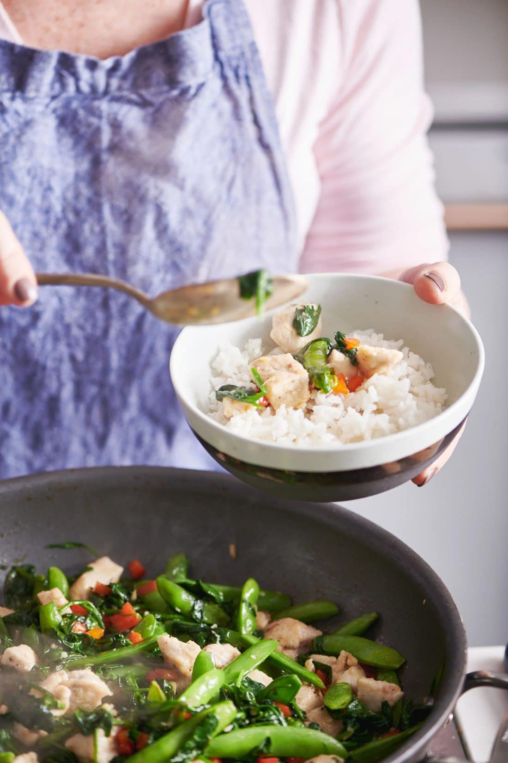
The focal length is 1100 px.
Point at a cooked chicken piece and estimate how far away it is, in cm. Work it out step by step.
Pixel: (179, 658)
Edges: (171, 636), (188, 685)
Apparent size = √((188 - 171)² + (685 - 636)²) = 52 px
Physical size ≈ 2.7 cm
Depth = focal length × physical size / apparent size = 1100 × 2.7 / 52 = 57.1 cm
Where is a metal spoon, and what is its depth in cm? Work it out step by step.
Pixel: (189, 296)
Edges: (38, 282), (294, 298)
Apparent size = √((294 - 38)² + (298 - 282)²) = 256 px
Physical size ≈ 11.6 cm
Depth = focal length × physical size / apparent size = 1100 × 11.6 / 256 = 49.8 cm
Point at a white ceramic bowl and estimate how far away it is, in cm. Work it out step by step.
Pixel: (343, 316)
Edges: (186, 415), (483, 353)
Apparent size = √((483 - 186)² + (415 - 353)²) = 303 px
Physical size ≈ 15.2 cm
Depth = focal length × physical size / apparent size = 1100 × 15.2 / 303 = 55.2 cm
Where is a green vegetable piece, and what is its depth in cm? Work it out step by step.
Pixel: (112, 654)
Edges: (68, 664), (155, 643)
Apparent size = √((155 - 68)² + (664 - 643)²) = 89 px
Physical size ≈ 4.7 cm
Depth = focal length × physical size / apparent size = 1100 × 4.7 / 89 = 58.1 cm
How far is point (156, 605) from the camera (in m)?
0.63
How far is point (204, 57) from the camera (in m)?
0.72
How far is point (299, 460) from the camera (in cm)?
49.3
